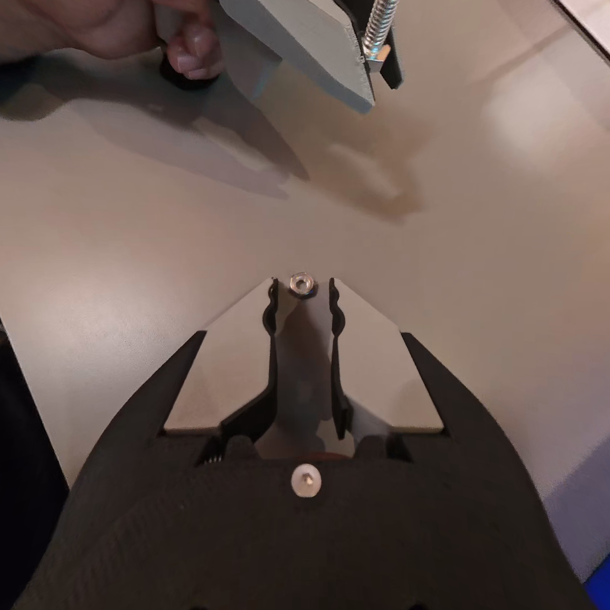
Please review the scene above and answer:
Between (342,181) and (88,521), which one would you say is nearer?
(88,521)

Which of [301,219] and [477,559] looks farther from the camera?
[301,219]

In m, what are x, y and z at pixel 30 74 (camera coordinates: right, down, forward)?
(-0.185, -0.156, 0.173)

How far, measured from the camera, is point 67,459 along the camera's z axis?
12.4 centimetres

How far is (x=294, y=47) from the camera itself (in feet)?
0.300

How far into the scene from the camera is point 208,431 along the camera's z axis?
6.2 centimetres

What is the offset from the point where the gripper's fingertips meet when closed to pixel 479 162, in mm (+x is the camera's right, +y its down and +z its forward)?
(132, -93, 40)

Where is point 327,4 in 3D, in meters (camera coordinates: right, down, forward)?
(0.007, -0.101, 0.086)

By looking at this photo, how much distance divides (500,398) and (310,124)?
221mm

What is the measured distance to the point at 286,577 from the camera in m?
0.039

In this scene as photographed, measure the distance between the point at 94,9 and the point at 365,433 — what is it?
0.224 meters

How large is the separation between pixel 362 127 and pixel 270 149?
7.2cm

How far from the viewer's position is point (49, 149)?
16.1 cm

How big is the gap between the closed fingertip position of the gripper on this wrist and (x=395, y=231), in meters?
0.073

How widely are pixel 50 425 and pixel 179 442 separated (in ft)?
0.396

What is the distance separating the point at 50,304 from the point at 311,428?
15.7 cm

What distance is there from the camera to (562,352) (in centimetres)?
16.2

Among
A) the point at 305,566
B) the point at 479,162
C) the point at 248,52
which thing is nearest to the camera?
the point at 305,566

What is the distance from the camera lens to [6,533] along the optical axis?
16.7 cm

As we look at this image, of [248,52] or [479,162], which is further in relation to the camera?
[479,162]

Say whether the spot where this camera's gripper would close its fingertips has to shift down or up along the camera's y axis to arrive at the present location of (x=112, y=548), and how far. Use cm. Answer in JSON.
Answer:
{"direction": "down", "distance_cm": 5.4}

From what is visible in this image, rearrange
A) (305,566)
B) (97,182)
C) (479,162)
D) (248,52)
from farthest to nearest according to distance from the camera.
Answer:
(479,162), (97,182), (248,52), (305,566)

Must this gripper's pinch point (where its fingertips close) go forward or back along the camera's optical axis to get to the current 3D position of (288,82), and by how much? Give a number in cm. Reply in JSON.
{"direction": "forward", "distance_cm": 4.1}

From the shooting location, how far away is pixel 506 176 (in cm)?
19.2

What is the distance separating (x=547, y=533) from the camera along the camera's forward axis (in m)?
0.046

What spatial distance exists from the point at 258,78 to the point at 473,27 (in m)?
0.249

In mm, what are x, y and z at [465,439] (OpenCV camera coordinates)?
(38, 32, 61)
